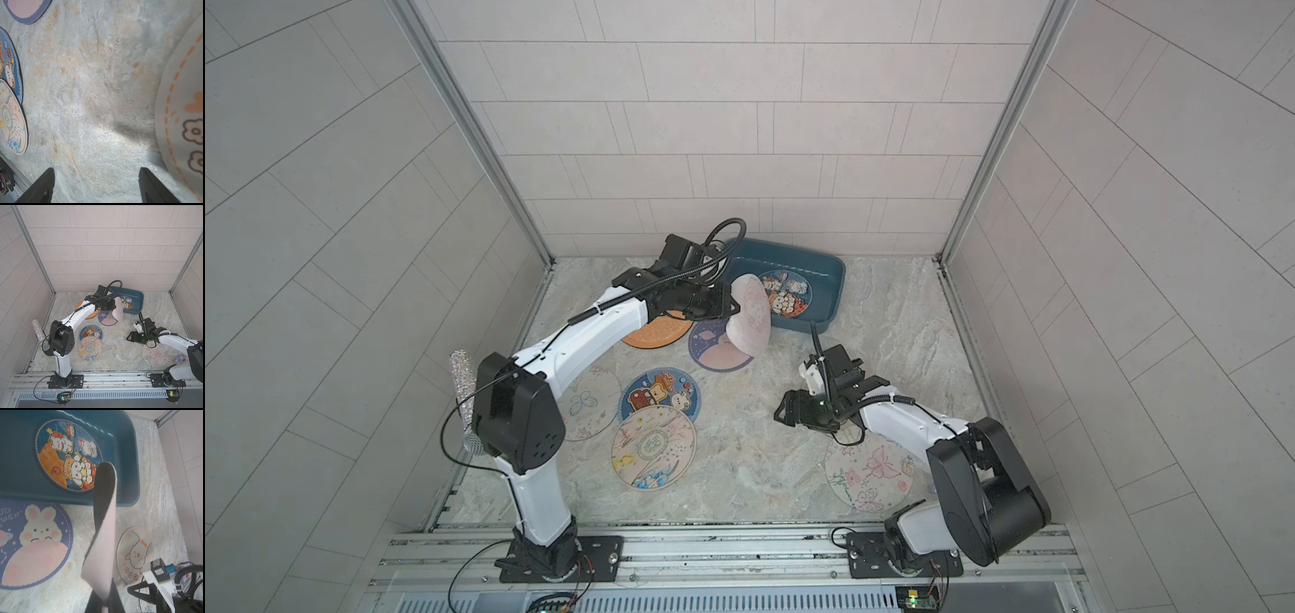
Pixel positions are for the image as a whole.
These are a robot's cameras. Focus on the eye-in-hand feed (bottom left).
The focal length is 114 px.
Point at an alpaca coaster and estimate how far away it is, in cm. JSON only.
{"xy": [134, 552], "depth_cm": 37.0}
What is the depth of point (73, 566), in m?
0.264
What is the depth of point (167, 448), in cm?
56.4
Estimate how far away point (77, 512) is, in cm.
27.8
